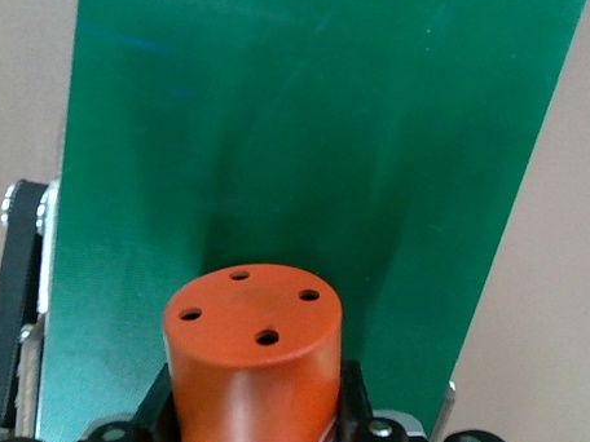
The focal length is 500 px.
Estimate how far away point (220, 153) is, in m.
0.155
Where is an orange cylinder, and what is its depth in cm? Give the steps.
Position in the image: (254, 331)
Edges: (172, 383), (339, 383)
Apparent span = 339 - 172 = 167 px
True span: about 4.2 cm
Depth = focal length * true span / apparent span = 500 * 4.2 / 167 = 12.6 cm
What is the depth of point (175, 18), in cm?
14.3
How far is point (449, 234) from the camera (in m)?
0.169
